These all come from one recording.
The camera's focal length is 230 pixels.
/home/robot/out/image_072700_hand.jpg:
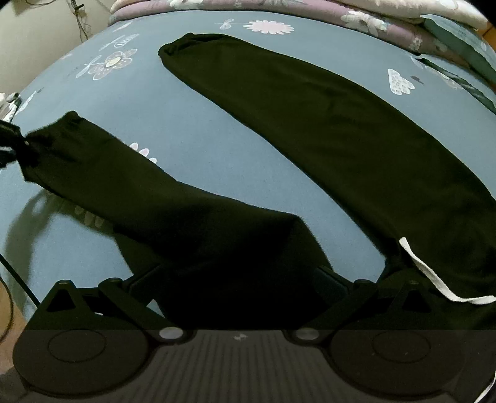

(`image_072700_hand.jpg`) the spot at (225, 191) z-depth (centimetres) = 25
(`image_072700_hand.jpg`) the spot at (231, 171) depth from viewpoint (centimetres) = 26
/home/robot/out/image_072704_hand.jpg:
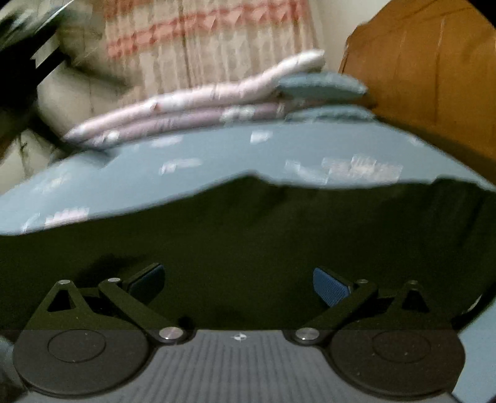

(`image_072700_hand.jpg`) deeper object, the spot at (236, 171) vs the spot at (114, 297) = spot at (236, 171)
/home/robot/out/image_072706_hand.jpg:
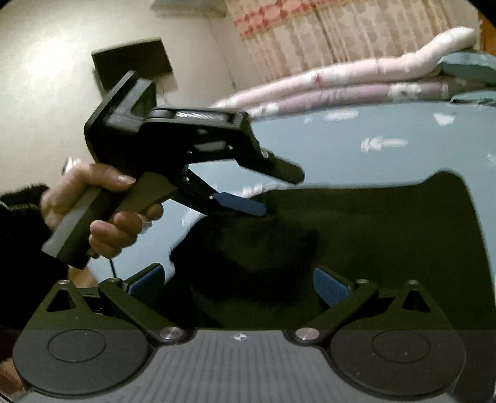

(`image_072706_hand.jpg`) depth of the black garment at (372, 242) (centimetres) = 19
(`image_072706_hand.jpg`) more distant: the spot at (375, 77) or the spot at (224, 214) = spot at (375, 77)
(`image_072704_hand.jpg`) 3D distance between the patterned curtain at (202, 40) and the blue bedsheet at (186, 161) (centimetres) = 220
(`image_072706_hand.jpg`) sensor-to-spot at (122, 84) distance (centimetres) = 17
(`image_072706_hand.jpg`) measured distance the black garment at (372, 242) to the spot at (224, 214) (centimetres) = 17
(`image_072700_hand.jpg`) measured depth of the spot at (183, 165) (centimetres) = 27
